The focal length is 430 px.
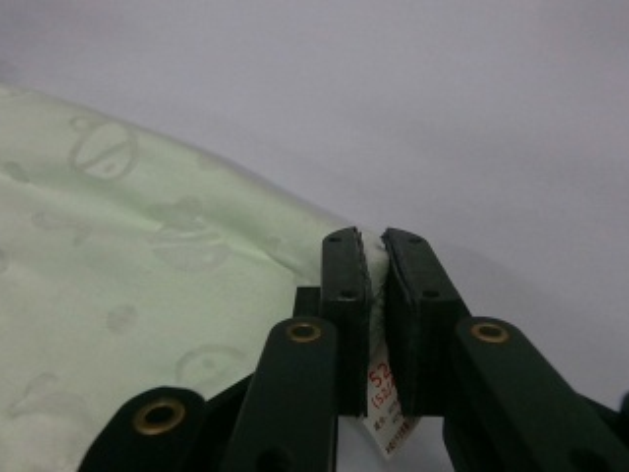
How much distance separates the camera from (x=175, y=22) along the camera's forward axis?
19.7 centimetres

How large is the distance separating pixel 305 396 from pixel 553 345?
0.274ft

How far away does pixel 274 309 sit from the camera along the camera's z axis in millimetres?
91

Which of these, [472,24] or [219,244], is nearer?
[219,244]

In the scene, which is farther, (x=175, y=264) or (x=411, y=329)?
(x=175, y=264)

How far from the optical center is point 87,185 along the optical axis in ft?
0.411

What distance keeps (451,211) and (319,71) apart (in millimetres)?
80

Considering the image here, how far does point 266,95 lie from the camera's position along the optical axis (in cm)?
16.5

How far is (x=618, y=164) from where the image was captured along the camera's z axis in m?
0.135

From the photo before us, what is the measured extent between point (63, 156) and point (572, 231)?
0.509 ft

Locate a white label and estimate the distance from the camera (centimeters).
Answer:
(388, 408), 8.0 centimeters

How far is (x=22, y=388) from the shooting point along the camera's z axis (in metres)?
0.091

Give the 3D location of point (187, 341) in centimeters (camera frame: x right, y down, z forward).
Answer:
(-2.6, 2.2, 9.1)

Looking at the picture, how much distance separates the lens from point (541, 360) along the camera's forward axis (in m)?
0.061

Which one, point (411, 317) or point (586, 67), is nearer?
point (411, 317)

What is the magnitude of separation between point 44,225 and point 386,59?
13.3cm

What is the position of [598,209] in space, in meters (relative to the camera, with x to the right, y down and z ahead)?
(0.088, -0.008, 0.128)

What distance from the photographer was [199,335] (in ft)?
0.299
